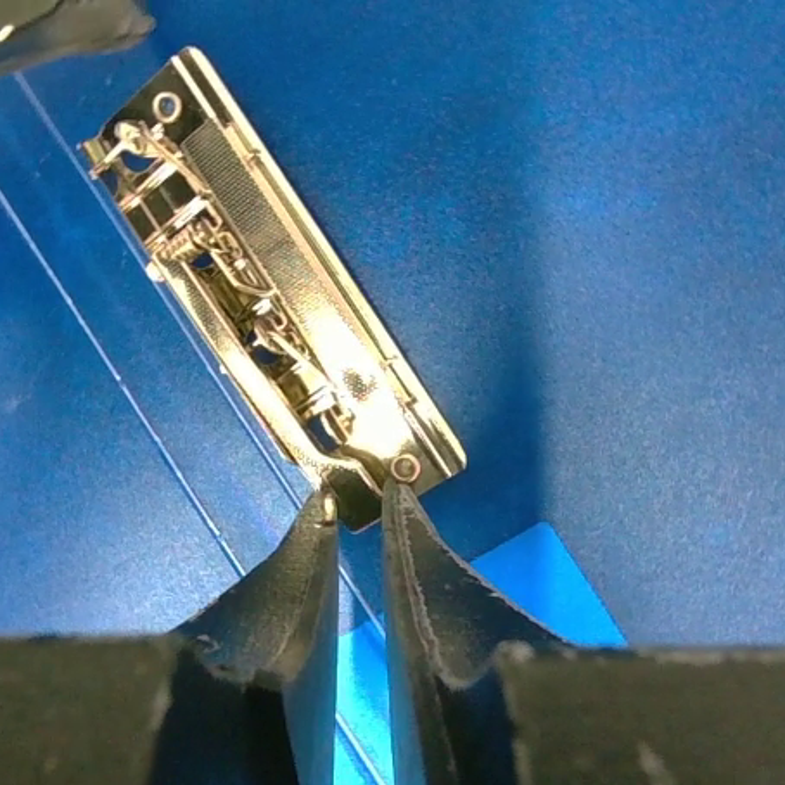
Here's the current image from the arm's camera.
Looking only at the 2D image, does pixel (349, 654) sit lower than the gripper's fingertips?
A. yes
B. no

A. yes

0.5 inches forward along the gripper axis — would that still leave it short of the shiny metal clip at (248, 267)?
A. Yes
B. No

A. Yes

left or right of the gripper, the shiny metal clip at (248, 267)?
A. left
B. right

A. left

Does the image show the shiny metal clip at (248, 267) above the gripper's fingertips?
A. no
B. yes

B. yes

